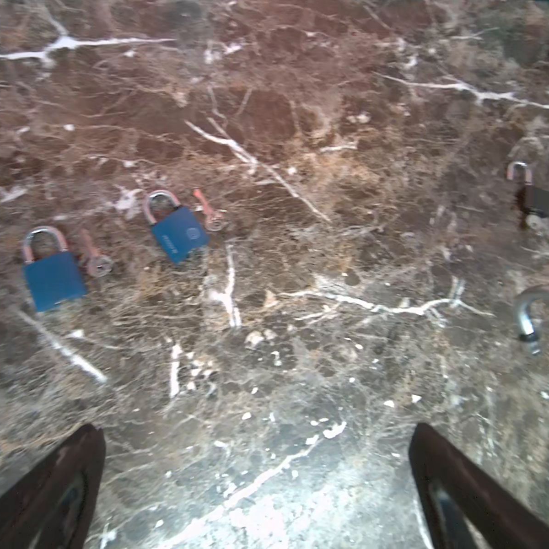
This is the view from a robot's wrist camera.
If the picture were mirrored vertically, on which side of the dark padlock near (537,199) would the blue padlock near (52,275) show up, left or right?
Left.
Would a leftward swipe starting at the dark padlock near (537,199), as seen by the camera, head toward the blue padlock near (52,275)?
Yes.
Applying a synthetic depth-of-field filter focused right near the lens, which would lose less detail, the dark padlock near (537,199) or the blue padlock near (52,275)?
The blue padlock.
